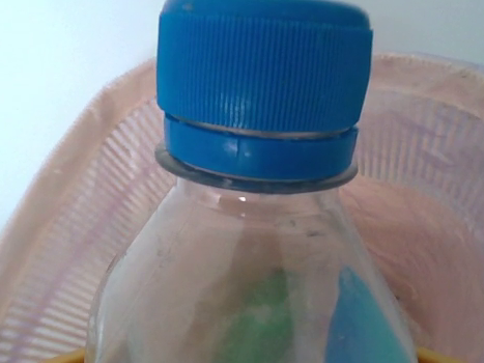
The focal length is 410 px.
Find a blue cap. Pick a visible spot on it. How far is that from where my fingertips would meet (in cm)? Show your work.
Where the fingertips would meet: at (248, 361), depth ≈ 9.4 cm
Blue cap: at (276, 65), depth ≈ 5.4 cm
Ahead = object depth - fingertip depth = 5.4 - 9.4 = -4.0 cm
Right of the fingertips ≈ 0.3 cm
Down from the fingertips ≈ -5.4 cm
Distance = √(ahead² + right² + down²) = √((-4.0)² + 0.3² + (-5.4)²) = 6.7 cm
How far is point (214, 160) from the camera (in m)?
0.062
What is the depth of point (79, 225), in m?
0.242
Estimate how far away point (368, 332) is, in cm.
6.3
